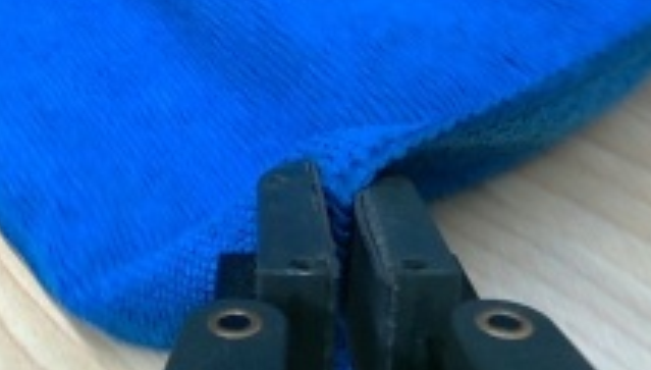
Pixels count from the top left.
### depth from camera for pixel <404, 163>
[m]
Close to 0.111m.

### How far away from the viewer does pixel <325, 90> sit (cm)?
Estimated at 14.7cm.

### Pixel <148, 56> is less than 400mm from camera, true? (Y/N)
Y

